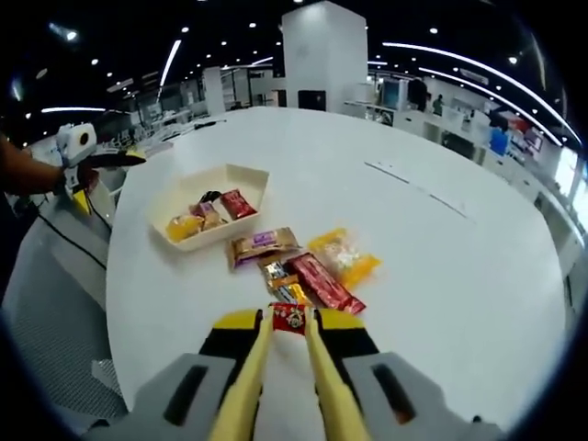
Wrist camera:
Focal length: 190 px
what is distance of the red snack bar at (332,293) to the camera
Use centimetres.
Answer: About 17.0 cm
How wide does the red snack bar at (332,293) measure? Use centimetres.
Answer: About 2.4 cm
